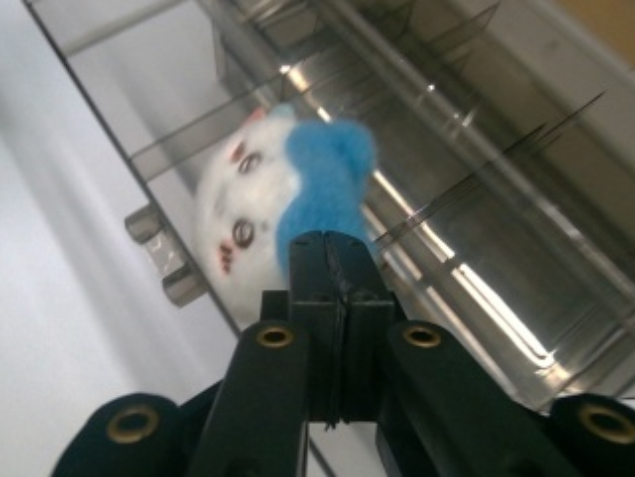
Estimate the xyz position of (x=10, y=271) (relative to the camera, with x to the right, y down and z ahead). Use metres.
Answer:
(-0.153, 0.016, 0.203)

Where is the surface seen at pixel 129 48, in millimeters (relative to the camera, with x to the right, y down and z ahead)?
(-120, -121, 266)

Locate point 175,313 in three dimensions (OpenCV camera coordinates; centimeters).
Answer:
(-7.0, 3.7, 20.7)

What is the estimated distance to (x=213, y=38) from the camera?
0.911ft

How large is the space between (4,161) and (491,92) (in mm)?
276

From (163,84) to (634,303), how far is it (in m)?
0.253

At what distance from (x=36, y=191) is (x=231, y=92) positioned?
4.89 inches

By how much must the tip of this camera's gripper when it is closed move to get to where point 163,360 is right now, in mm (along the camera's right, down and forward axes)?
(-73, 49, 85)

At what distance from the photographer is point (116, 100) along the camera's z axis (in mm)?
250

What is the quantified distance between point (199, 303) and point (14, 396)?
0.091 meters

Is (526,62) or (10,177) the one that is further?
(526,62)

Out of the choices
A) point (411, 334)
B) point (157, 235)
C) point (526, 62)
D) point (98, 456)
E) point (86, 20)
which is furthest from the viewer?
point (86, 20)

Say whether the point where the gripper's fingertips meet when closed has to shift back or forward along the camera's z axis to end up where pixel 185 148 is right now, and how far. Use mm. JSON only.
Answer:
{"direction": "forward", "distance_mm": 46}

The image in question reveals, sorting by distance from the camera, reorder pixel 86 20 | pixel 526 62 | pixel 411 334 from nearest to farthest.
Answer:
pixel 411 334 < pixel 526 62 < pixel 86 20

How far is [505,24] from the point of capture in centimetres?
24.4

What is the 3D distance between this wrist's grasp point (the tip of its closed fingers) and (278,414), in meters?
0.059

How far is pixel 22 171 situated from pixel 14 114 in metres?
0.041

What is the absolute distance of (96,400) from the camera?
0.612 ft

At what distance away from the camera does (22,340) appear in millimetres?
192

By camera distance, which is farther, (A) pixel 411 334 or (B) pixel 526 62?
(B) pixel 526 62

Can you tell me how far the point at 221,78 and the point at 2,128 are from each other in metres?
0.130

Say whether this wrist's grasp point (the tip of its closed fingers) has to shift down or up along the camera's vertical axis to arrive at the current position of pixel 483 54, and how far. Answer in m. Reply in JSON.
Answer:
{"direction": "up", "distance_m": 0.115}

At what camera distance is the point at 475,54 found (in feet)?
0.843

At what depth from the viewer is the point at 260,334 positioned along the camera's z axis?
0.072 m

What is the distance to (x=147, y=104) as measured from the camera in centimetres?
25.2

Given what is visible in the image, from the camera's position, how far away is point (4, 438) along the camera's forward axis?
176 millimetres

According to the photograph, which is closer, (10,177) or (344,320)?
(344,320)
